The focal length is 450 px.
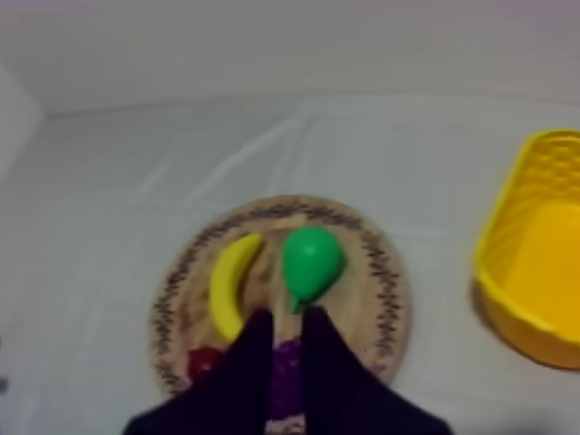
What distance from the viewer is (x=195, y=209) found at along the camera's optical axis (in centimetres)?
61.8

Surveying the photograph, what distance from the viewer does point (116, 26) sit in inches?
26.85

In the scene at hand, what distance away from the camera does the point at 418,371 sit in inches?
16.08

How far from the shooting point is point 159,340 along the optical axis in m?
0.505

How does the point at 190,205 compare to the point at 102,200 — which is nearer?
the point at 190,205

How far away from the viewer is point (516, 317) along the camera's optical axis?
312 mm

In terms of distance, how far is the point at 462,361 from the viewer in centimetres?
40.0

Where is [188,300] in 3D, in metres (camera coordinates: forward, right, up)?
(0.530, -0.123, -0.100)

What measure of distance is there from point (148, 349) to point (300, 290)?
20.1 centimetres

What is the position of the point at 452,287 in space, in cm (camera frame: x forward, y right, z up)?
(44.7, 16.9, -7.3)

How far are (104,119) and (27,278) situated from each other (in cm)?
35.7

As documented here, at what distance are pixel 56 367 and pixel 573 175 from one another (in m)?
0.689

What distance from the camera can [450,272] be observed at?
457 millimetres

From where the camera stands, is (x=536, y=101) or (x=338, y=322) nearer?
(x=338, y=322)

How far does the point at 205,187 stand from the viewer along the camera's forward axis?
0.635 m

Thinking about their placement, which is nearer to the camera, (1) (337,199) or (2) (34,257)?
(1) (337,199)

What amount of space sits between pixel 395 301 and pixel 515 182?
0.556 feet

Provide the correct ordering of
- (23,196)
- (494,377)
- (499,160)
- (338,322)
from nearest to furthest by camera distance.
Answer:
(494,377), (338,322), (499,160), (23,196)

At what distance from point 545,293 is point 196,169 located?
1.644 ft

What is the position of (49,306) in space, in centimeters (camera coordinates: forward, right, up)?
(60.1, -36.4, -13.3)

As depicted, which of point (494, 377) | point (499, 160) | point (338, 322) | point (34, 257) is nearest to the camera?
point (494, 377)

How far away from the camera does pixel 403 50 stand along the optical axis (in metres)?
0.578

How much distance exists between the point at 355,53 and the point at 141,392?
52.9 centimetres
